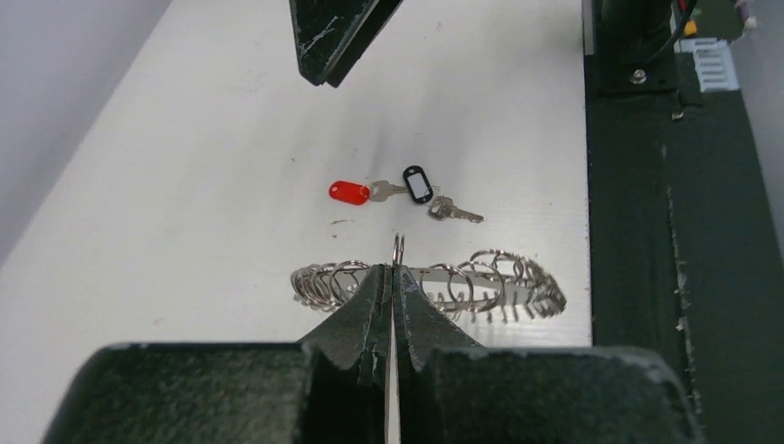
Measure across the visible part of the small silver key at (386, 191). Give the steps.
Real size ≈ 3.6 cm
Endpoints: (371, 191), (407, 191)
Size in pixels = 407 − 371 = 36 px
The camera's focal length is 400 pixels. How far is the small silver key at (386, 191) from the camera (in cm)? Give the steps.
Depth = focal length × real size / size in pixels = 400 × 3.6 / 36 = 40.0 cm
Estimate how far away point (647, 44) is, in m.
0.38
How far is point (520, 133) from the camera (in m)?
0.38
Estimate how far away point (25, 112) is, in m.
0.50
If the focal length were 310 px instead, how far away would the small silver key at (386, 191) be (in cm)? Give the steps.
Depth = focal length × real size / size in pixels = 310 × 3.6 / 36 = 31.0 cm
